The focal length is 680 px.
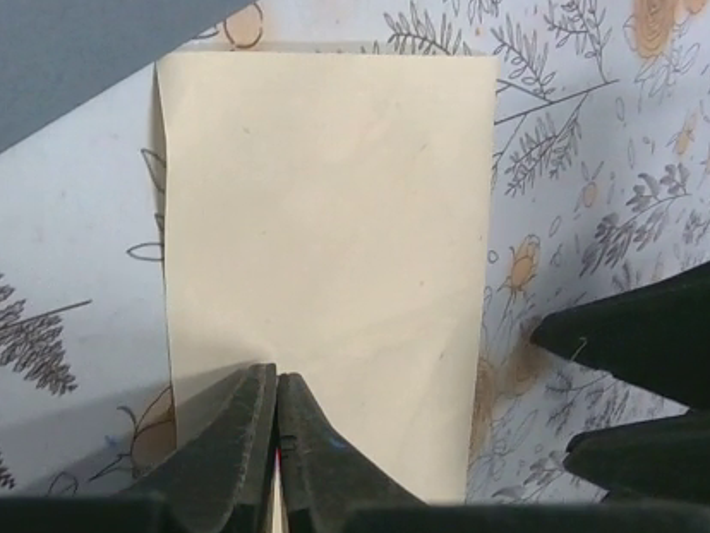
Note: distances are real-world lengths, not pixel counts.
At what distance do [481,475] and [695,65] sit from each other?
0.20 m

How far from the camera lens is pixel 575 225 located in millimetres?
255

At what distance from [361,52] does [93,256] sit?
0.250 ft

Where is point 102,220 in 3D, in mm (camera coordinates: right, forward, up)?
(-44, 113, 8)

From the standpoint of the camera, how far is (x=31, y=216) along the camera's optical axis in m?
0.10

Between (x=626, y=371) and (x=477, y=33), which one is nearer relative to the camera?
(x=477, y=33)

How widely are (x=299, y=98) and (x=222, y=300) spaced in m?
0.04

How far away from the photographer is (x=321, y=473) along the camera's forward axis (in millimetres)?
85

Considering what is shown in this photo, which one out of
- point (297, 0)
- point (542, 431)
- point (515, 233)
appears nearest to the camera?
point (297, 0)

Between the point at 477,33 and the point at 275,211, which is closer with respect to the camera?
the point at 275,211

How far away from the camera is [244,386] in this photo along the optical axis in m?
0.12

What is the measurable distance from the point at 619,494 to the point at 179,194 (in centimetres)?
14.7

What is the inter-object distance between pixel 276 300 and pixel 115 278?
39 mm

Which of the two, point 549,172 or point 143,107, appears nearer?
point 143,107

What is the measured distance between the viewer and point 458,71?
17.6 cm

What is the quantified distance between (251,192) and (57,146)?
0.04 meters

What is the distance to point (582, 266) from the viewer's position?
26.7 centimetres

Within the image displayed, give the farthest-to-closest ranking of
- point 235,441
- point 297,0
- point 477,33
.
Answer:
1. point 477,33
2. point 297,0
3. point 235,441

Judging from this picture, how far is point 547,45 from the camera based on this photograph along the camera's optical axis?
213 mm

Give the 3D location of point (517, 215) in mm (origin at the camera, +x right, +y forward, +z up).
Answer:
(51, 221, 16)

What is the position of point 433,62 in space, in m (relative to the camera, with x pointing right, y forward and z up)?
(0.018, 0.168, 0.049)

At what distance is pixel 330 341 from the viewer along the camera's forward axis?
0.16 metres

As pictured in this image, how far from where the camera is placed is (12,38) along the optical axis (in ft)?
0.32
